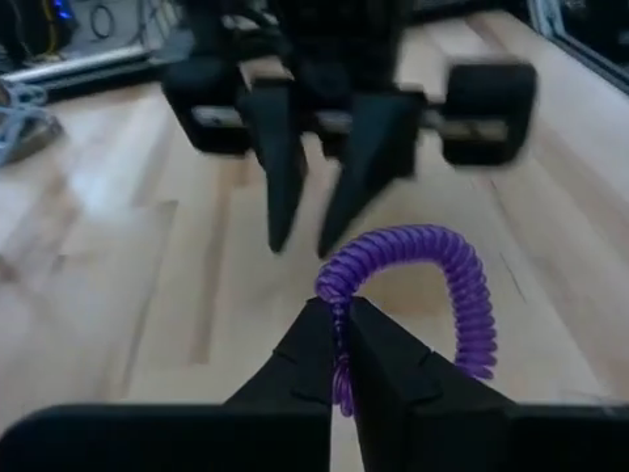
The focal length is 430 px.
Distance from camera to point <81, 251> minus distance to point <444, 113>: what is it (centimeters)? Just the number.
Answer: 10.1
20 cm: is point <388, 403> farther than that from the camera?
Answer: no
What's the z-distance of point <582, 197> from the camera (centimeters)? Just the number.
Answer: 26.3
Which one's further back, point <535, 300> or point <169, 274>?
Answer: point <169, 274>
